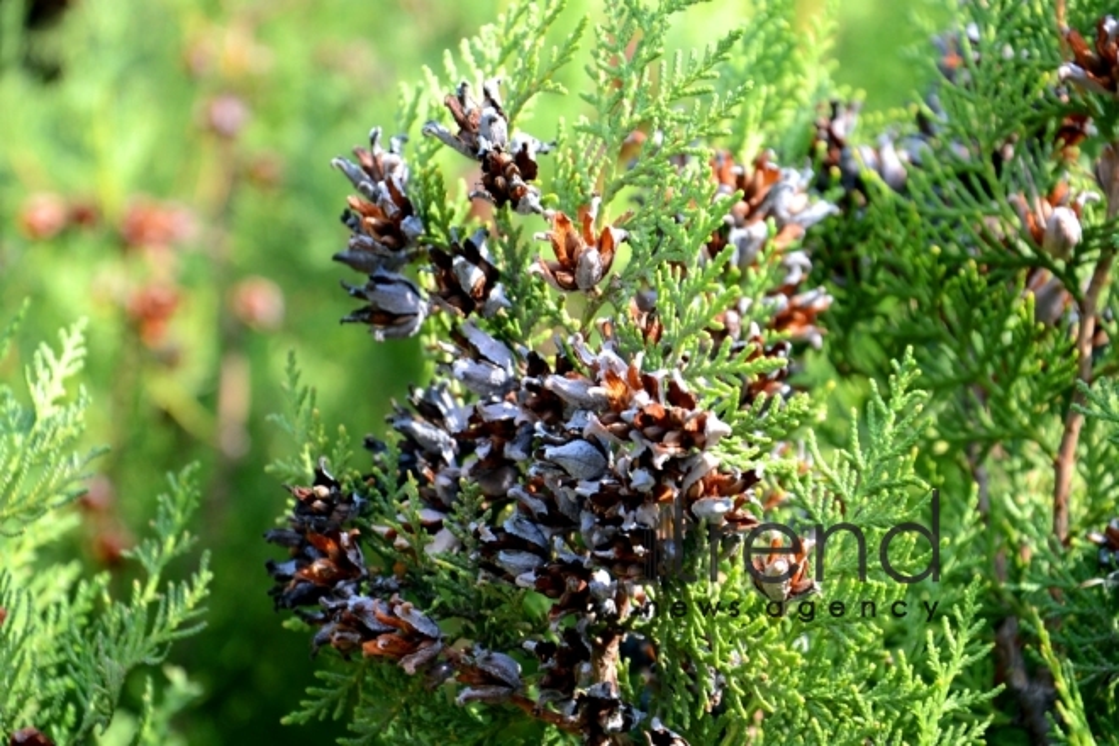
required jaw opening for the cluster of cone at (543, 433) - 4.1 inches.
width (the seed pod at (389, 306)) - 0.6 inches.
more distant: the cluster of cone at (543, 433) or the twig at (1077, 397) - The twig.
